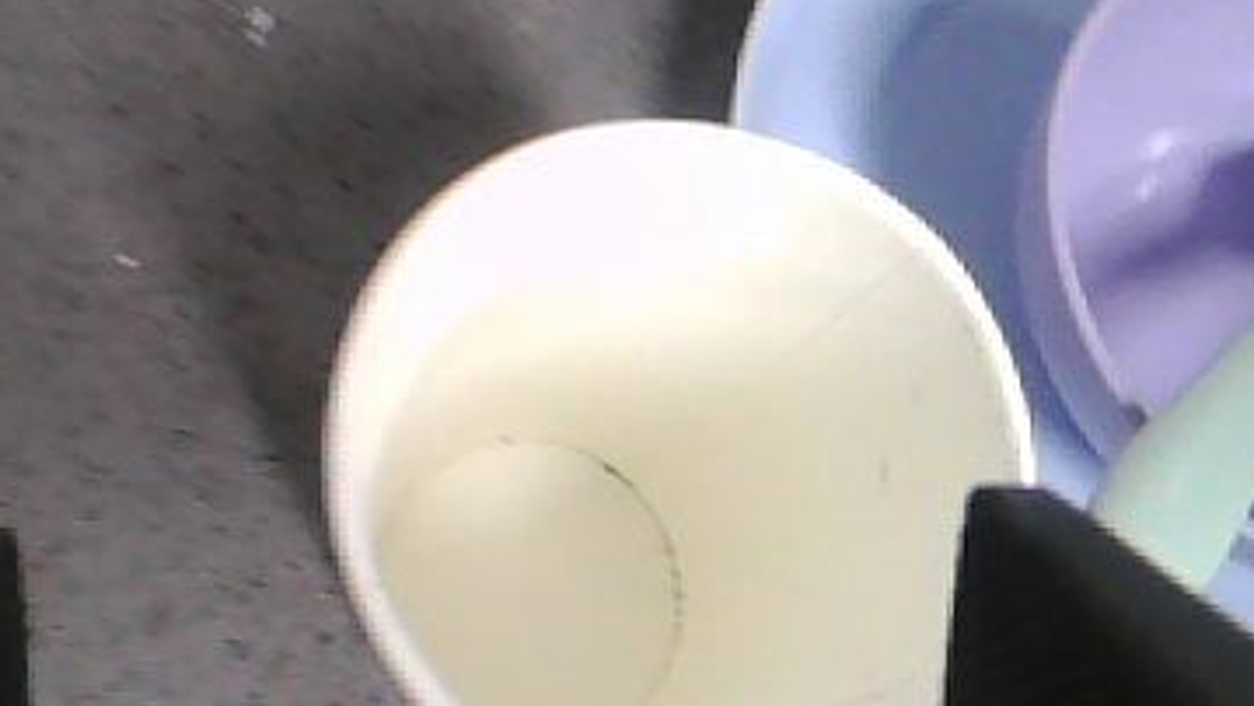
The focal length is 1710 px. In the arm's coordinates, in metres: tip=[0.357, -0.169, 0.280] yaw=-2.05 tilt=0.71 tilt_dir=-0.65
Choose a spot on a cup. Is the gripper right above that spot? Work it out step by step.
Cup: pixel (672, 407)
Where the gripper would land: (286, 701)
Gap right in the picture ≈ 0.057 m
Gap up in the picture ≈ 0.045 m
Picture right, in the arm's axes = (cos(yaw), sin(yaw)) = (cos(-2.05), sin(-2.05)) = (-0.461, -0.887)
Picture up, in the arm's axes = (-sin(yaw), cos(yaw)) = (0.887, -0.461)
Move = gap right · picture right + gap up · picture up = 0.057 · (-0.461, -0.887) + 0.045 · (0.887, -0.461) = (0.014, -0.071) m
Target = tip + move = (0.357, -0.169) + (0.014, -0.071) = (0.371, -0.240) m
Distance to move = √(0.014² + (-0.071)²) = 0.072 m
Lined up (within 0.02 m)? 0.072 ≥ 0.02, so no
